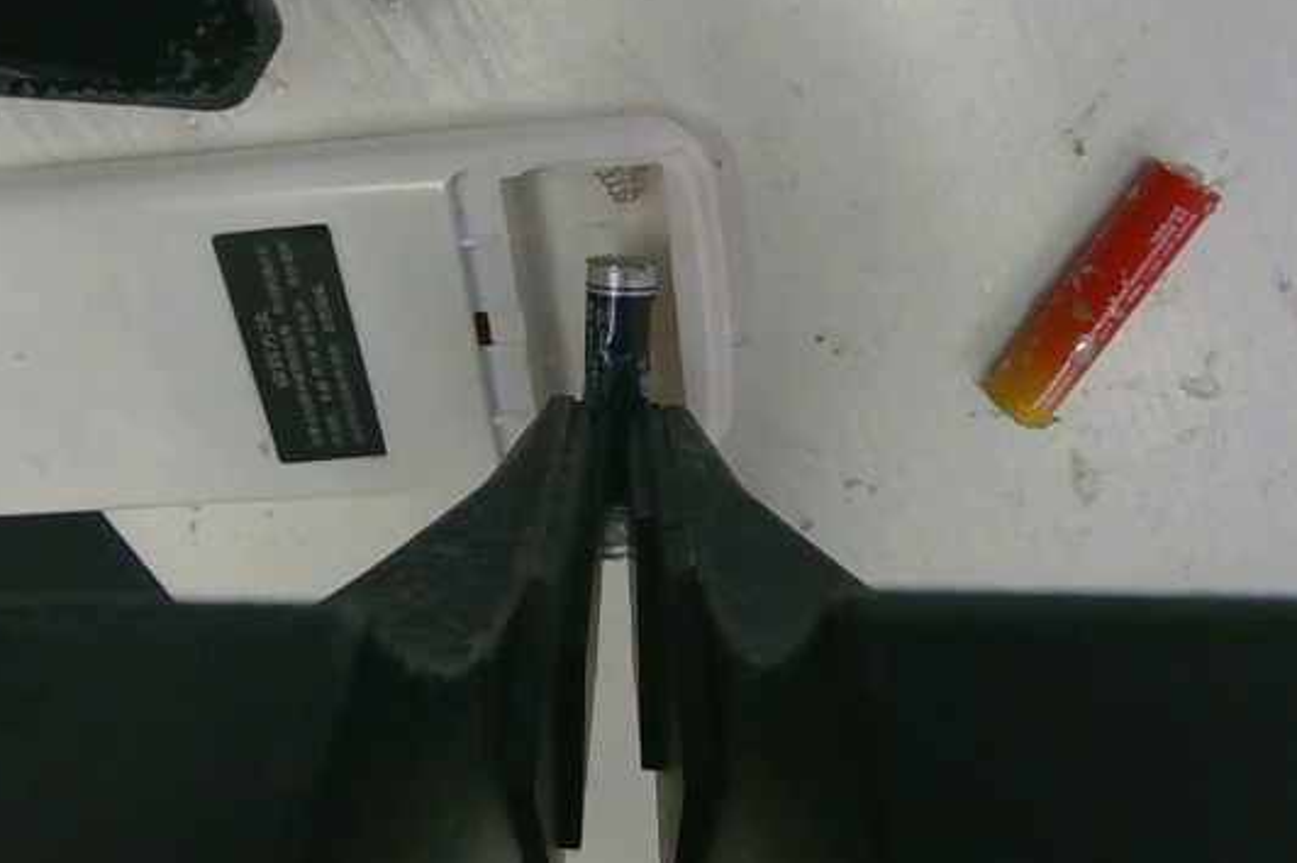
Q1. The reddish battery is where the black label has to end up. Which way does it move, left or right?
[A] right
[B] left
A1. [A] right

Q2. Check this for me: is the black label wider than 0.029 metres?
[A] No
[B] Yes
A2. [A] No

